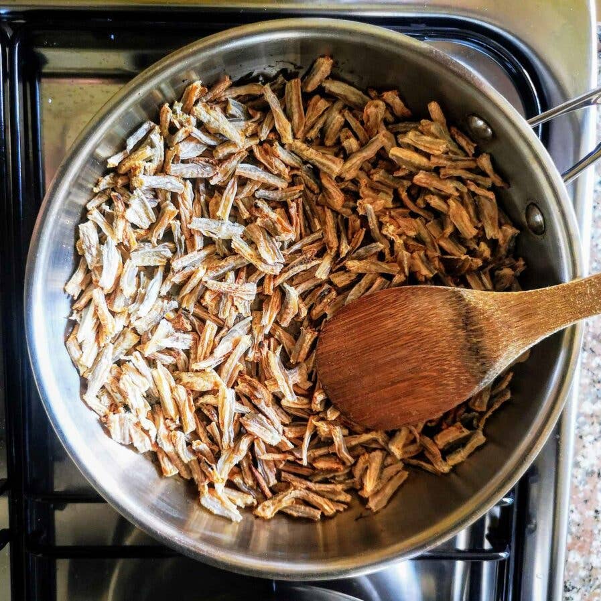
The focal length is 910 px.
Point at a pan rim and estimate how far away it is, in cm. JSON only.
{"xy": [147, 516], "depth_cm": 43.6}
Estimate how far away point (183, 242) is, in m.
0.480
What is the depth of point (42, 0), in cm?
45.5
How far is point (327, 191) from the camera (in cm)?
48.3
